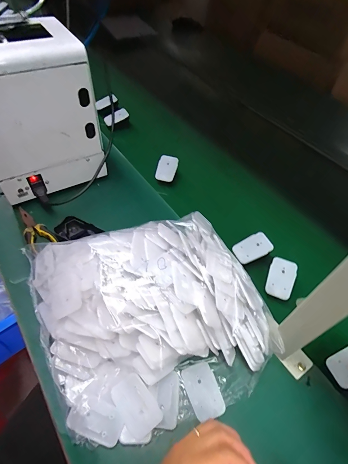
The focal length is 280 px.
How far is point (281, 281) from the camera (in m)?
0.48
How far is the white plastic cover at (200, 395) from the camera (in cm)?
38.6
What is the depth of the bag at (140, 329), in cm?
40.4
